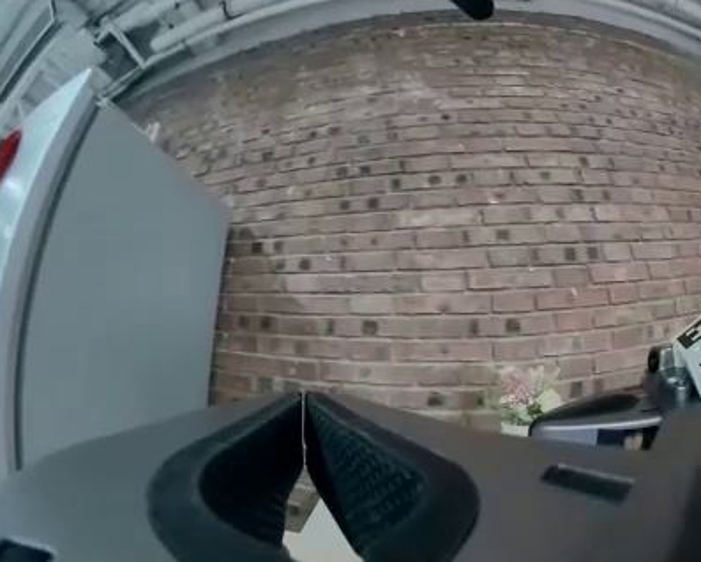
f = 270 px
Q: From where this photo was taken, how far away is pixel (x=537, y=221)? A rough figure will do.
A: The depth is 0.71 meters.
Q: Does pixel (x=343, y=182) appear deeper in the image than pixel (x=324, y=23)?
A: No.
Q: depth of pixel (x=507, y=317)
A rough figure will do.
A: I'd estimate 0.67 meters.
